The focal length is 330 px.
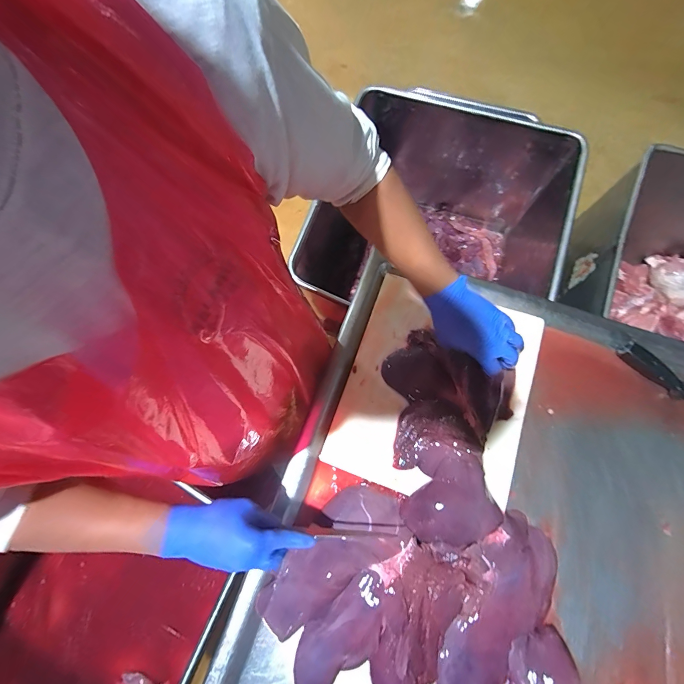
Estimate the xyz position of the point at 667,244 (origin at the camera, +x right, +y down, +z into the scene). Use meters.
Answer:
(1.121, -0.336, 1.148)

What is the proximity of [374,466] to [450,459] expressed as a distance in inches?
4.80

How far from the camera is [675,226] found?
109.8 cm

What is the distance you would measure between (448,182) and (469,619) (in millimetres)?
1378

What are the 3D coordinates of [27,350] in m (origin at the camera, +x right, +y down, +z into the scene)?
(-0.166, 0.005, 0.176)

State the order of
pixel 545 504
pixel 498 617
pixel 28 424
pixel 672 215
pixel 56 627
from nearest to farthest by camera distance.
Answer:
pixel 28 424
pixel 498 617
pixel 545 504
pixel 56 627
pixel 672 215

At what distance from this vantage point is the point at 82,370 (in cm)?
20.5

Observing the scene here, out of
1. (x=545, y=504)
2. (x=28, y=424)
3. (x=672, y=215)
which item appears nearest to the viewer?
(x=28, y=424)

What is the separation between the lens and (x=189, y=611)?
960 mm

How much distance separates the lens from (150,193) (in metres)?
0.184

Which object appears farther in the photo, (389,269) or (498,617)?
(389,269)

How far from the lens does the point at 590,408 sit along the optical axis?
1.912 feet

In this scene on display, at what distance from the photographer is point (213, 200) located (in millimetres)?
207

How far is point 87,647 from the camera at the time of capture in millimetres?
900

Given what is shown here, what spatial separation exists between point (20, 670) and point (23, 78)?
1344 mm

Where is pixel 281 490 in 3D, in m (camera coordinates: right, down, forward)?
(-0.100, 0.243, 0.546)

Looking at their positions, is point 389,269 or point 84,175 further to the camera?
point 389,269

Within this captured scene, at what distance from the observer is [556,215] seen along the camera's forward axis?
1.348m

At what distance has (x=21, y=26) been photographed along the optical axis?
5.01 inches

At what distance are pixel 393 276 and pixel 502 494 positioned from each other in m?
0.416

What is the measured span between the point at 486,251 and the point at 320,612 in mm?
1287

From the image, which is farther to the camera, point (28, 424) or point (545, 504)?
point (545, 504)

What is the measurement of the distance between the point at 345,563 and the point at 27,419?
0.462m
